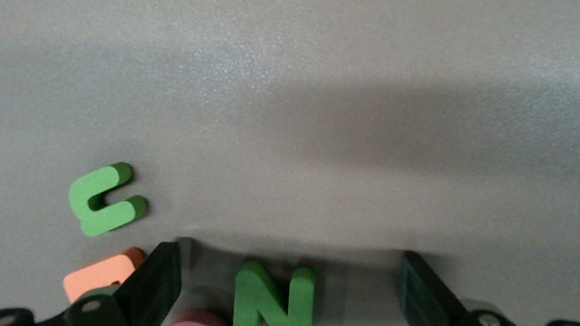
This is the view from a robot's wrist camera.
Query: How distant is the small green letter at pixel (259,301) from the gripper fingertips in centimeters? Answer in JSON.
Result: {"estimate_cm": 2.8}
